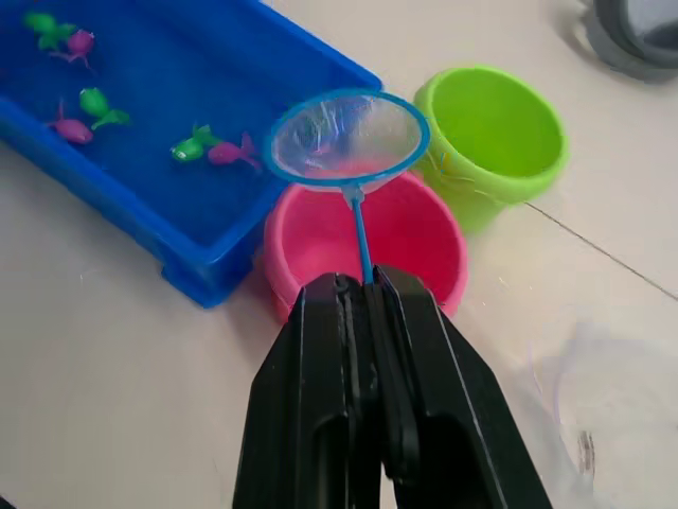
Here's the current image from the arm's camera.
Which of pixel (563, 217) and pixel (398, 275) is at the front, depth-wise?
Pixel (398, 275)
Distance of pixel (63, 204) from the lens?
288 mm
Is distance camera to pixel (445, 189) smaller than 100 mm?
No
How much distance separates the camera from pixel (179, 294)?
283 mm
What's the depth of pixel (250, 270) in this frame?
291 mm
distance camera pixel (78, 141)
291 mm
